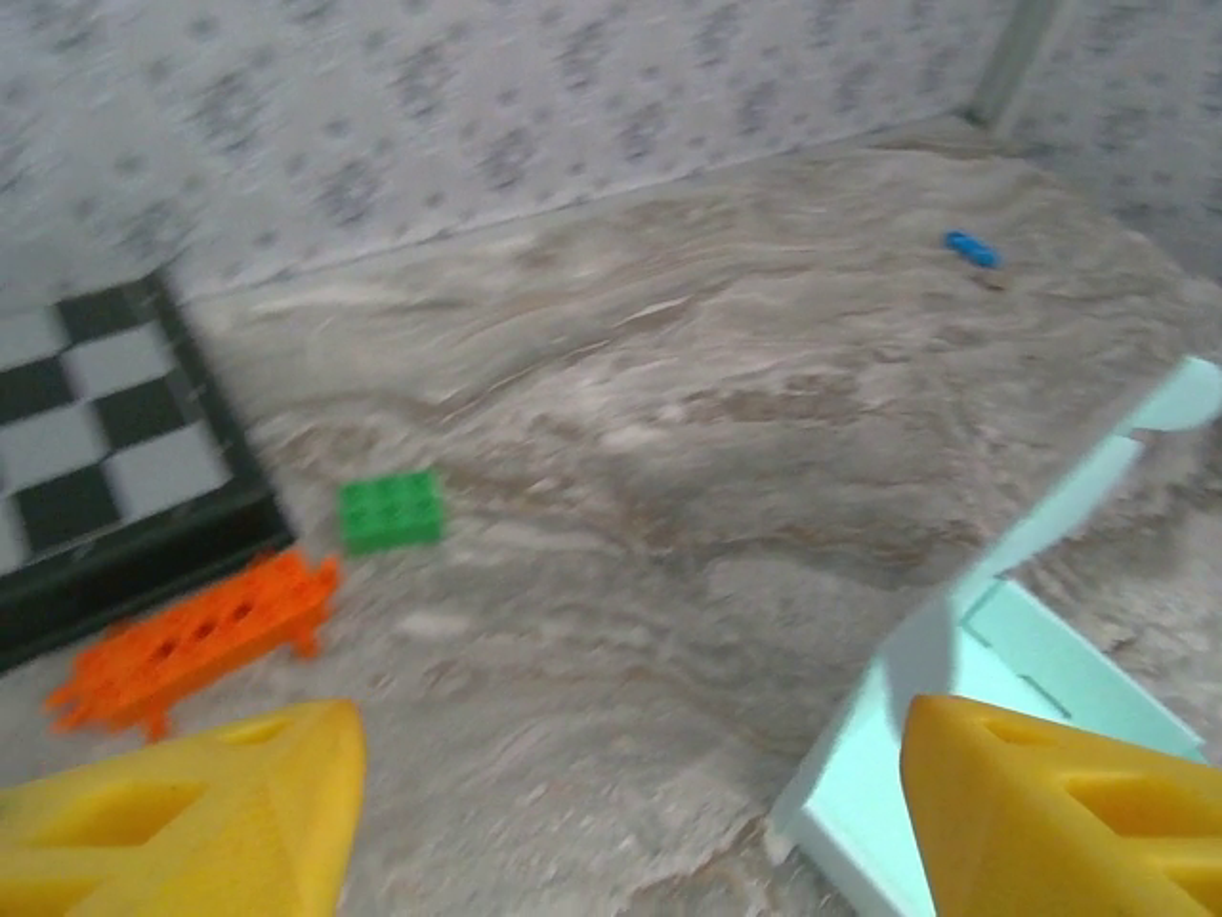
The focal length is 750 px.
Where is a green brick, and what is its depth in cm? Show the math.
Location: (392, 511)
Opposite edges: (339, 520), (441, 505)
Apparent size = √((441 − 339)² + (520 − 505)²) = 103 px
Physical size ≈ 4.8 cm
Depth = focal length × physical size / apparent size = 750 × 4.8 / 103 = 35.0 cm
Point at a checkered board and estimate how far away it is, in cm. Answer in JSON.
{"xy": [138, 497], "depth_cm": 32.8}
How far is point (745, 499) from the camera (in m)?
0.418
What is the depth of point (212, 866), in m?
0.062
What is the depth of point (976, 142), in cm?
71.2
